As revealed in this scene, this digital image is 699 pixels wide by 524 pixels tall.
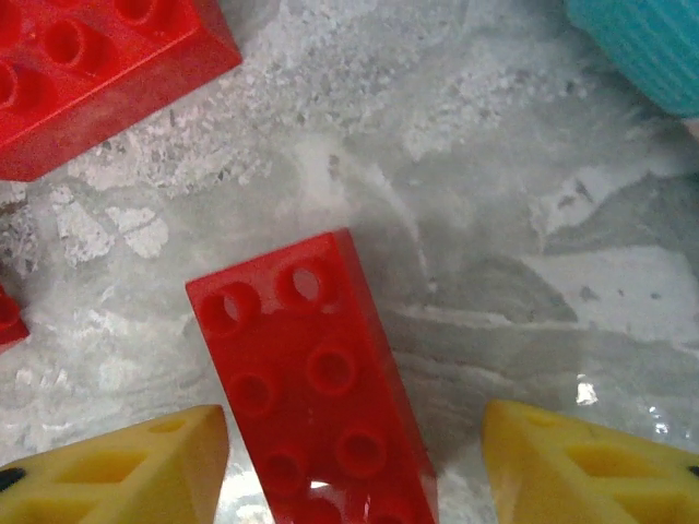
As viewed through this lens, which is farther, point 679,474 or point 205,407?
point 205,407

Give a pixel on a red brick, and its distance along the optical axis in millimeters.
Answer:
(316,382), 80 millimeters

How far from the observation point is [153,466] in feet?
0.211

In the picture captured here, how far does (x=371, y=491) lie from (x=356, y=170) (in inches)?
2.60

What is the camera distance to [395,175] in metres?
0.093

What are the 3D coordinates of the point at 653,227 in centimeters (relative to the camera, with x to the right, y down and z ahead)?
(6.1, -0.7, 8.6)

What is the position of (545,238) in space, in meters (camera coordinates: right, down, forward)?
(0.041, -0.005, 0.089)

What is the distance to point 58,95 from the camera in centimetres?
8.4

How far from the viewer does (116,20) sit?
7.9 centimetres

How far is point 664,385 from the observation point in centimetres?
8.9

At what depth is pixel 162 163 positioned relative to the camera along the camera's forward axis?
0.331 ft

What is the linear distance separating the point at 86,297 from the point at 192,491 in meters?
0.061

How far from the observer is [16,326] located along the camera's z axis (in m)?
0.111

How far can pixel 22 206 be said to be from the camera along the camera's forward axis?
108 millimetres

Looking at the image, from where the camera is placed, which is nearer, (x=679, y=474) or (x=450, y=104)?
(x=679, y=474)

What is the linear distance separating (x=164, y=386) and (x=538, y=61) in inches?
4.50

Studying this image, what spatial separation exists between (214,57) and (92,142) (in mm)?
38
